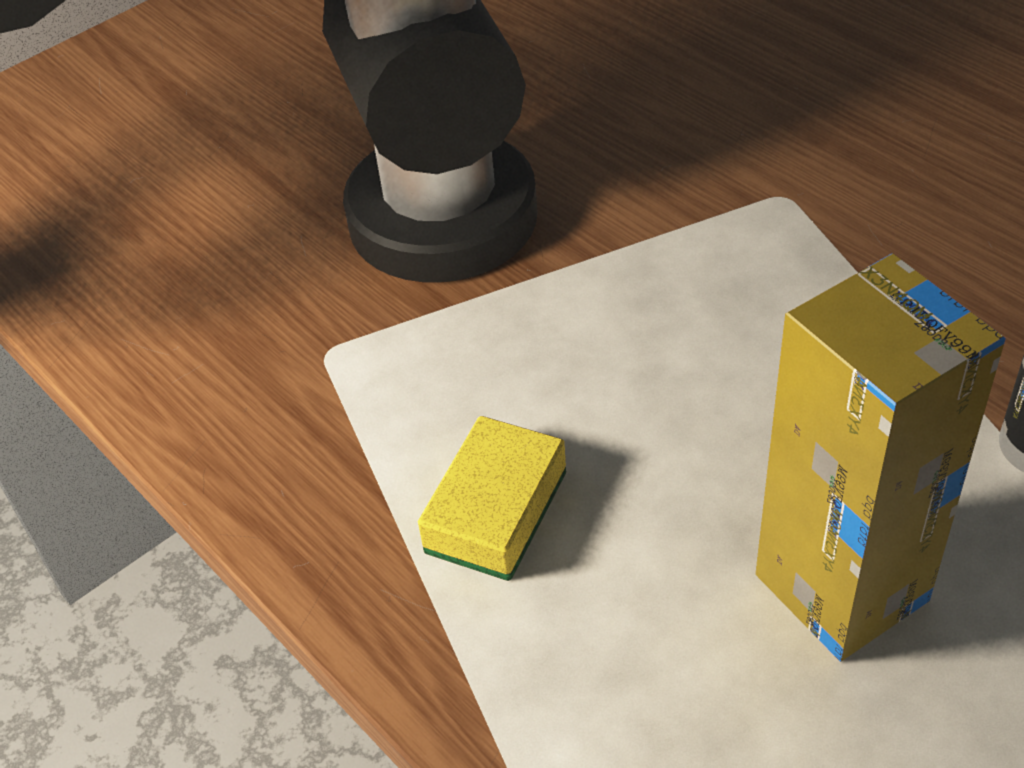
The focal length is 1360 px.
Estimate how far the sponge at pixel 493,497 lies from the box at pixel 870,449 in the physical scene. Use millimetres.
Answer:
My estimate is 247mm.
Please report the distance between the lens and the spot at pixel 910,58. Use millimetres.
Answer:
Depth: 1093mm.
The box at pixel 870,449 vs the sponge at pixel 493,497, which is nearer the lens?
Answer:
The box is closest.
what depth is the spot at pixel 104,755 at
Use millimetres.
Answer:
That's 1453mm.
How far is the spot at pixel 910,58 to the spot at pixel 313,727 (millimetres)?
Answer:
Straight line: 901mm.
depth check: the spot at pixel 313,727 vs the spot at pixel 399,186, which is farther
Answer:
The spot at pixel 313,727 is the more distant one.
